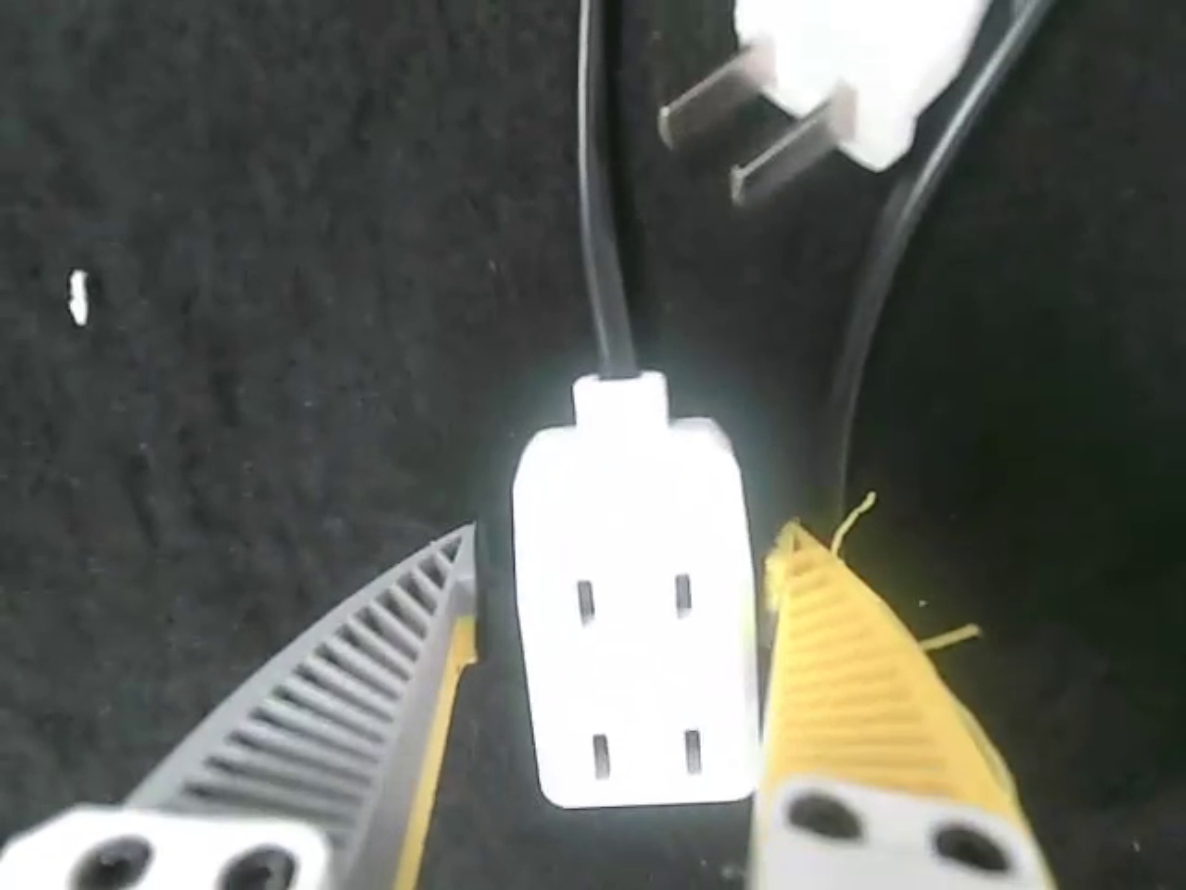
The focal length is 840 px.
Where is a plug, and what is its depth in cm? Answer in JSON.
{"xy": [632, 527], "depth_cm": 10.0}
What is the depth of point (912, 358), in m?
0.11
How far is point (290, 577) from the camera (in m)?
0.13
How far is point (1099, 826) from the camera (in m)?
0.13
